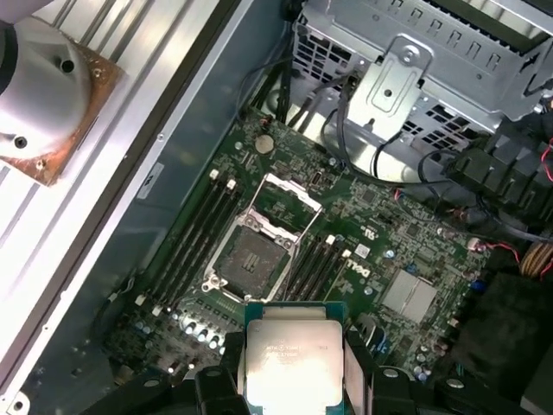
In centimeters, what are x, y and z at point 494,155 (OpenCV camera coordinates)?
(18.6, -4.7, 28.8)

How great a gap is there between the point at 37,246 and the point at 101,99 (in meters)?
0.18

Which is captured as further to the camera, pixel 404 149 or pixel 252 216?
pixel 404 149

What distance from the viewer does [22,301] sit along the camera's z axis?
1.246 ft

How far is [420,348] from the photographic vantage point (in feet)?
1.17

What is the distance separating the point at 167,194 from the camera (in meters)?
0.30

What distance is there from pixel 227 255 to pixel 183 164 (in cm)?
11.0

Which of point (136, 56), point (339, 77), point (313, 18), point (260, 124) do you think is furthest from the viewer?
point (136, 56)

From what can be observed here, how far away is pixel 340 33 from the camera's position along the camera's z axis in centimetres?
28.8

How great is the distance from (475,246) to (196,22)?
1.292ft

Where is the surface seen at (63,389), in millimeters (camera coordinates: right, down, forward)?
(-155, 131, 249)

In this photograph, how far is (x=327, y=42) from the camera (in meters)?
0.30

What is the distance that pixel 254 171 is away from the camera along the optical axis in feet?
1.19

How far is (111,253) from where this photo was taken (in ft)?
0.84

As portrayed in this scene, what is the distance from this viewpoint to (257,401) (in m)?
0.15

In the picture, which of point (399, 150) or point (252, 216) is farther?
point (399, 150)

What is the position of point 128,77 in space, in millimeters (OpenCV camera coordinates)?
(-167, -153, 389)

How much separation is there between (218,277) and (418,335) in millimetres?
217

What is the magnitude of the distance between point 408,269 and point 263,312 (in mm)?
249

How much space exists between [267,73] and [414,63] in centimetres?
15.8

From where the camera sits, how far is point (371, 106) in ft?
0.93

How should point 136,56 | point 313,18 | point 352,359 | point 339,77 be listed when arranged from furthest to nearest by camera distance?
1. point 136,56
2. point 339,77
3. point 313,18
4. point 352,359

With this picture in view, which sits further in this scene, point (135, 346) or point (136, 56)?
point (136, 56)
